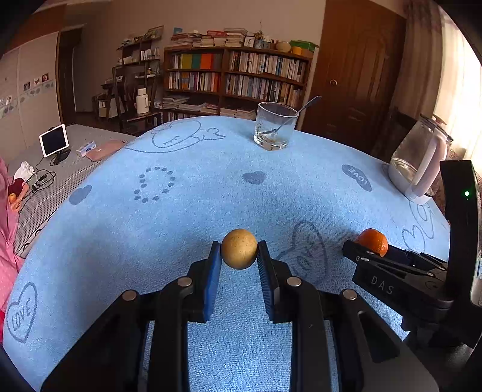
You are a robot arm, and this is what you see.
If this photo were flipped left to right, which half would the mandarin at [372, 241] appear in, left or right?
Left.
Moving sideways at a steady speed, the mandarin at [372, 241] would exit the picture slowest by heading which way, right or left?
Left.
